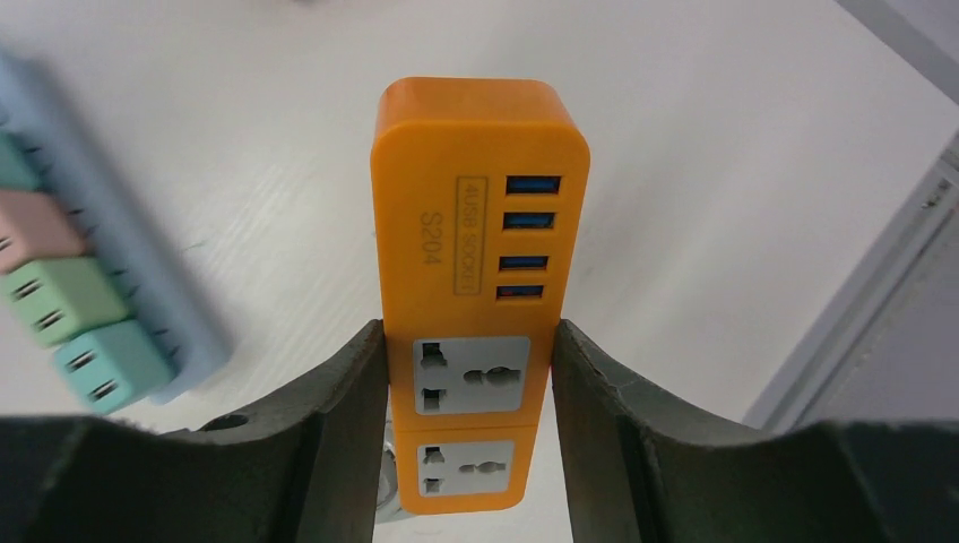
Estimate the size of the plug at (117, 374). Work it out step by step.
True span ≈ 4.1 cm
Edges: (92, 330), (133, 402)
Apparent span = √((133 − 92)² + (402 − 330)²) = 83 px
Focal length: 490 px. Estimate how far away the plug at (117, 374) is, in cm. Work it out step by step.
Distance = focal length × true span ÷ apparent span = 490 × 4.1 ÷ 83 = 24.2 cm
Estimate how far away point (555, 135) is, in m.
0.10
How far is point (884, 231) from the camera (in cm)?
34.2
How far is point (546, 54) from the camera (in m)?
0.32
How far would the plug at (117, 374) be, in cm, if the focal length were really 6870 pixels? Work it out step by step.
Distance = focal length × true span ÷ apparent span = 6870 × 4.1 ÷ 83 = 339.4 cm
